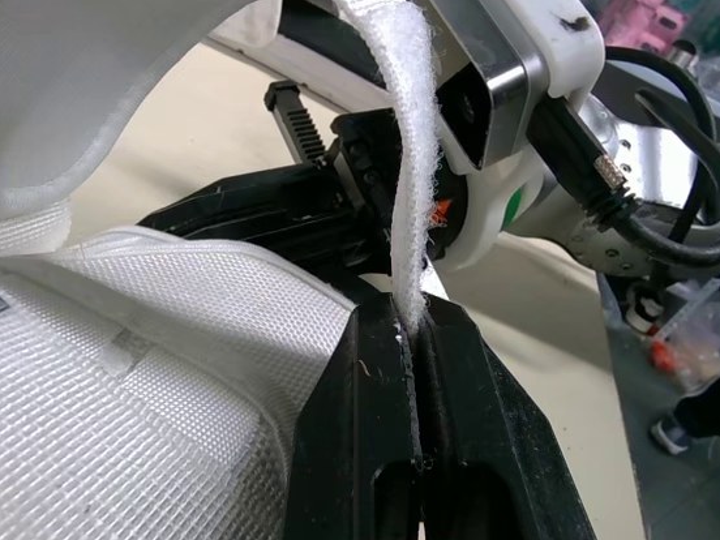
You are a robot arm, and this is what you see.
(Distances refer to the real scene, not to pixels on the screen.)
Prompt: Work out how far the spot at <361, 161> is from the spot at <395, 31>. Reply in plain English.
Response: They're about 8.1 centimetres apart.

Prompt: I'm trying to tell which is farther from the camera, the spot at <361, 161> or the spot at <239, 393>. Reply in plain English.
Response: I think the spot at <361, 161>.

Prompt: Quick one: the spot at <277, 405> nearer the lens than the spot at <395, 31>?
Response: nope

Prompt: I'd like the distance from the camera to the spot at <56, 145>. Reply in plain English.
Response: The camera is 11.0 centimetres from the spot at <56, 145>.

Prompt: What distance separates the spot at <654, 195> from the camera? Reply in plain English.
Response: Depth: 21.4 centimetres.

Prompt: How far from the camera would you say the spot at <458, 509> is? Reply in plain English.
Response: Approximately 6.0 centimetres.

